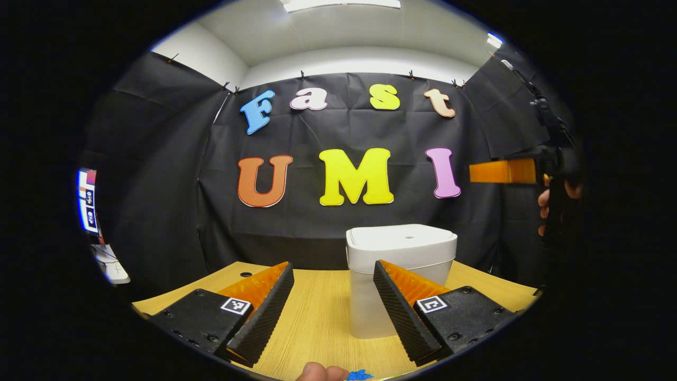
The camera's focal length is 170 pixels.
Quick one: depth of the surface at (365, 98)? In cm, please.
85 cm

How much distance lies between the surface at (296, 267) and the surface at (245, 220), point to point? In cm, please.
36 cm

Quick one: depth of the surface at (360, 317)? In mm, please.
224 mm

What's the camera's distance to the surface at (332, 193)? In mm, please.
790 mm

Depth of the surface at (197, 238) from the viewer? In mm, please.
649 mm

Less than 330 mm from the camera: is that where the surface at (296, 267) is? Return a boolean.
false

